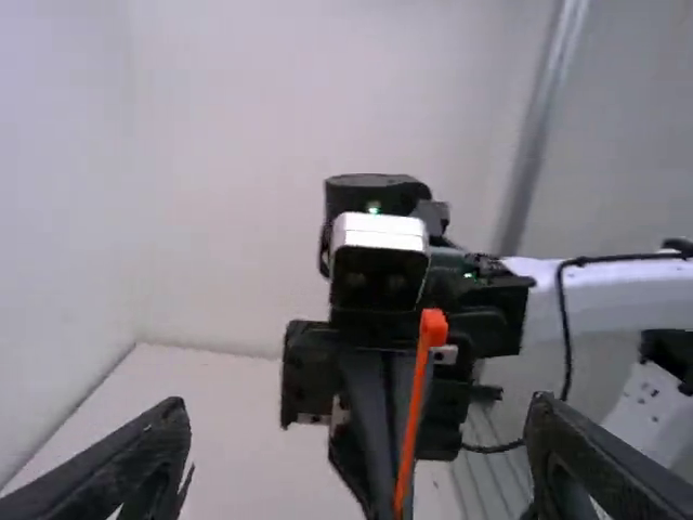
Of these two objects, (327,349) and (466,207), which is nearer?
(327,349)

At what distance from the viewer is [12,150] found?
0.551m

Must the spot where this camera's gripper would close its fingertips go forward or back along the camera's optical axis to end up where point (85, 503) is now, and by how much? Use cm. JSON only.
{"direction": "back", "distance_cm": 3.6}

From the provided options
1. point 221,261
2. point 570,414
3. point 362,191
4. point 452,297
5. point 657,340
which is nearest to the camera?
point 570,414

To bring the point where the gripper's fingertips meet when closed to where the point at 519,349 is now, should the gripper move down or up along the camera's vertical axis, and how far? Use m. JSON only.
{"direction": "down", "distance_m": 0.029}

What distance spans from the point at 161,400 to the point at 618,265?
79.3 cm

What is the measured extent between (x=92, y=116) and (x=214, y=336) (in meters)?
0.517

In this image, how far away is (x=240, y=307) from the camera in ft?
3.169

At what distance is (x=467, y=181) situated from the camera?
2.874ft

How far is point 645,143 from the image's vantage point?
841mm

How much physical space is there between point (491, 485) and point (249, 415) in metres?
0.446

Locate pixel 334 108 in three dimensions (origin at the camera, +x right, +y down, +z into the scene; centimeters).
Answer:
(-4.3, -30.4, 82.8)

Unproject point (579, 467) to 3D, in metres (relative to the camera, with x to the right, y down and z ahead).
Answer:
(0.039, 0.035, 0.072)

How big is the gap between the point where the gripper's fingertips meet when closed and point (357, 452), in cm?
11.7

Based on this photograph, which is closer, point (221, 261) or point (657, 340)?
point (657, 340)

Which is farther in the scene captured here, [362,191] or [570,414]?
[362,191]

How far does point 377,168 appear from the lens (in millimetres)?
867

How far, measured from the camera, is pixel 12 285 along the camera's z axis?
1.908 feet

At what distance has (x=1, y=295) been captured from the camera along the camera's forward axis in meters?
0.564

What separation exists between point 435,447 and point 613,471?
0.580ft

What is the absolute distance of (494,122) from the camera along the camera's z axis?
2.748ft

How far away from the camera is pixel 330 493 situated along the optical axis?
0.659 metres

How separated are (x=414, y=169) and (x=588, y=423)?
0.827 m

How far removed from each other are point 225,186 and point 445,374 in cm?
75.1

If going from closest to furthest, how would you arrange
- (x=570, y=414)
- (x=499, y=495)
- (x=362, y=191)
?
1. (x=570, y=414)
2. (x=362, y=191)
3. (x=499, y=495)

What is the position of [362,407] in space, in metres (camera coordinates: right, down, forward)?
(0.003, 0.060, 0.177)

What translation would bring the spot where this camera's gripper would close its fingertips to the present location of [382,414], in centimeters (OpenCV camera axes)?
(1.1, 2.8, 8.0)
